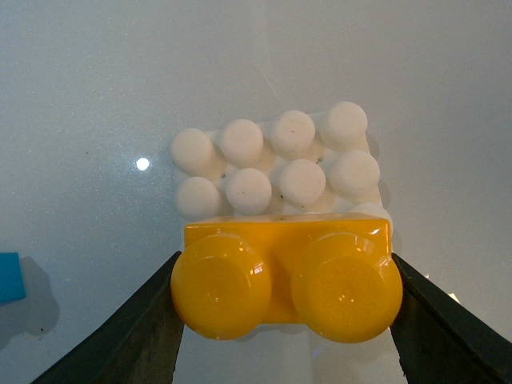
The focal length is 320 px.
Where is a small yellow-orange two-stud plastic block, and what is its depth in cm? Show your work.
Position in the image: (321, 271)
Endpoints: (171, 278), (400, 278)
Size in the image = 400 - 171 = 229 px
Real size: about 5.7 cm
Depth = focal length * real size / size in the image = 320 * 5.7 / 229 = 8.0 cm
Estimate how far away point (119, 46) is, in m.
0.24
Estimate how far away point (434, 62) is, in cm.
21.3
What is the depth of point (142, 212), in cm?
20.9
